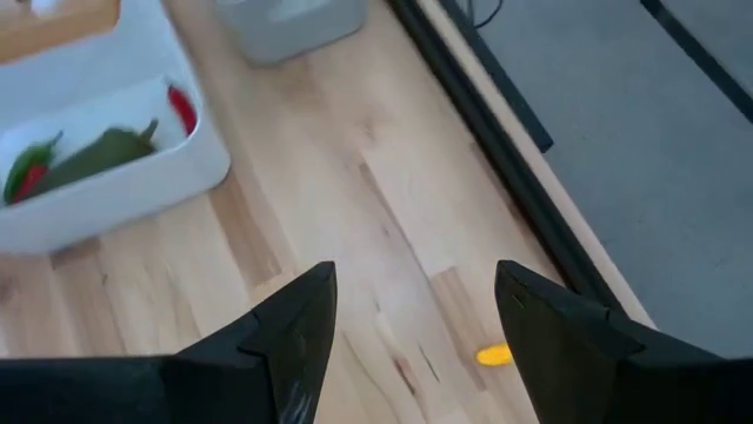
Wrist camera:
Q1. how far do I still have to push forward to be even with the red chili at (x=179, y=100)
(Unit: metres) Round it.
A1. 0.25 m

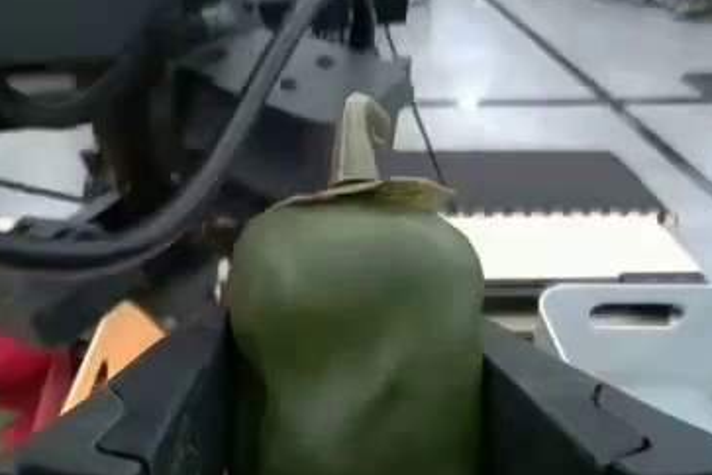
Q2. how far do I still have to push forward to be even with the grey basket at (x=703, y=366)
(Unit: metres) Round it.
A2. 0.25 m

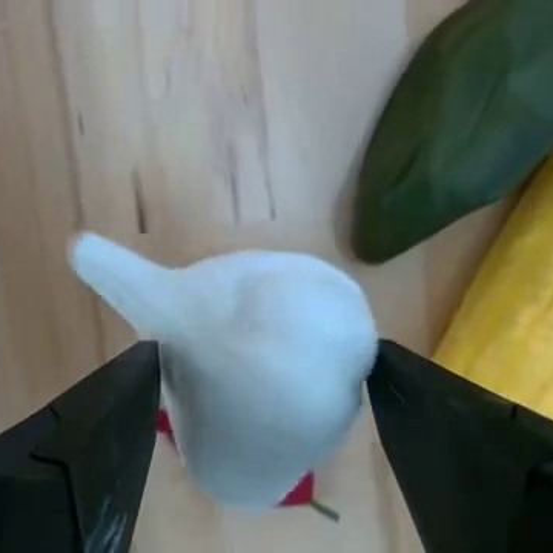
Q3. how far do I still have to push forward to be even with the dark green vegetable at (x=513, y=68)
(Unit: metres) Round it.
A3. 0.03 m

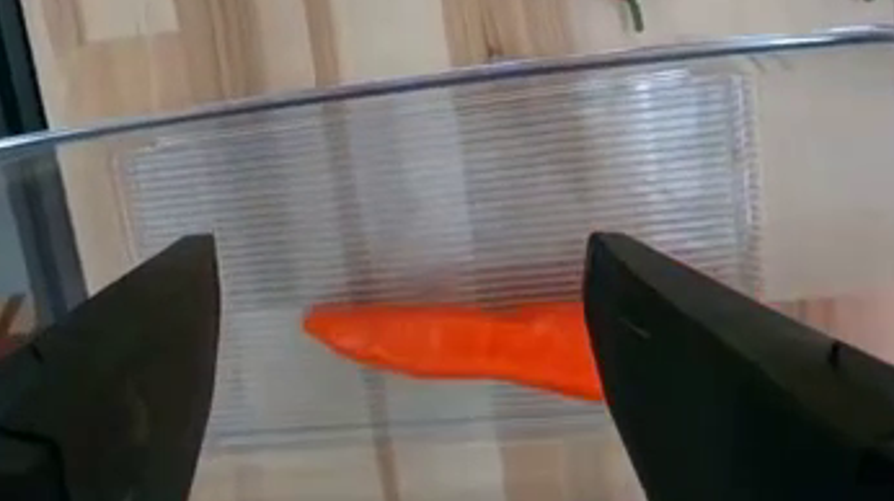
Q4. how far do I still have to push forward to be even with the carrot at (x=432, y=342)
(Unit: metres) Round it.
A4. 0.14 m

